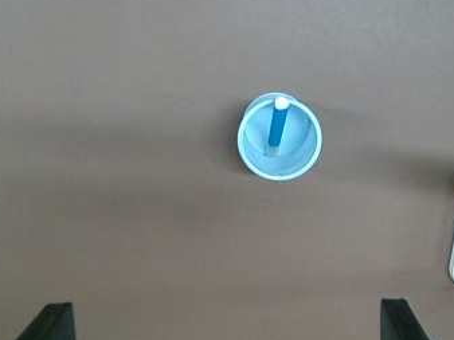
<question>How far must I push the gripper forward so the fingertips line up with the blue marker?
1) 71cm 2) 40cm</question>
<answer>2) 40cm</answer>
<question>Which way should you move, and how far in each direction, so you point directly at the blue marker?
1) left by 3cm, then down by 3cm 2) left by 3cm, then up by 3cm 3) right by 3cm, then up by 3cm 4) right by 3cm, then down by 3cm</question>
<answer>3) right by 3cm, then up by 3cm</answer>
